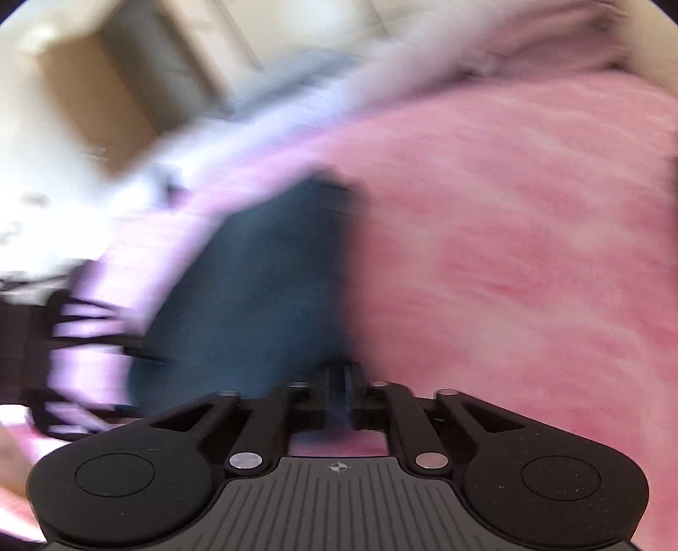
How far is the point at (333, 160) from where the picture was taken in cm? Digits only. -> 33.1
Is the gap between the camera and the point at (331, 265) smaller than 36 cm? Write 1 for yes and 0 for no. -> 1
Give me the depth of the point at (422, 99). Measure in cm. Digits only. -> 38.0
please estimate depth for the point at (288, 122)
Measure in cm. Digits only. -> 47.5
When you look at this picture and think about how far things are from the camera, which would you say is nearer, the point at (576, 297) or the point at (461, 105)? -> point at (576, 297)
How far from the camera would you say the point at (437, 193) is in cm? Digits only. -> 22.6
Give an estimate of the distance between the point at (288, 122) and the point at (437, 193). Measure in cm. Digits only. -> 36.5
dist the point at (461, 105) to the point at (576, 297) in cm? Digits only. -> 32.1
